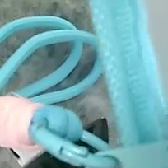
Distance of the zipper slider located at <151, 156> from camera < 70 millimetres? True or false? False.
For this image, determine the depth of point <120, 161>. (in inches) 4.4 inches.
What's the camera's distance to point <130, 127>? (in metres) 0.118 metres.
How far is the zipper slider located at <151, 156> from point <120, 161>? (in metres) 0.010 metres.
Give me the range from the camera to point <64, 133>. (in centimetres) 11.2 centimetres.
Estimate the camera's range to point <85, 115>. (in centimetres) 20.8 centimetres.
